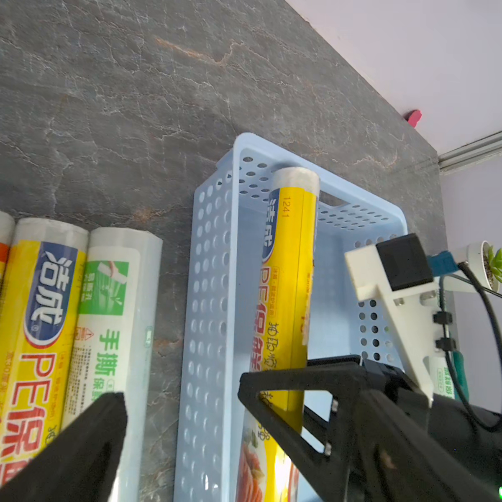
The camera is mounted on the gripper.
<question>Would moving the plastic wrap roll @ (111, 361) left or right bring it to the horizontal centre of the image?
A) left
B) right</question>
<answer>B</answer>
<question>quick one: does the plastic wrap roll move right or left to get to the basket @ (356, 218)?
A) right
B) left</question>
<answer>A</answer>
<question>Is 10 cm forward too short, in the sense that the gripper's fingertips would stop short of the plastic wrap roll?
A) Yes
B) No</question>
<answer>B</answer>
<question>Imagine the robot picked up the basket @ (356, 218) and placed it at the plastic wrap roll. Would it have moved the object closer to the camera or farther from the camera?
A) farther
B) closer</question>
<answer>B</answer>
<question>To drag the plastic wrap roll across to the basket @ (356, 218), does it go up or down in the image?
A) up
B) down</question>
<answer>A</answer>
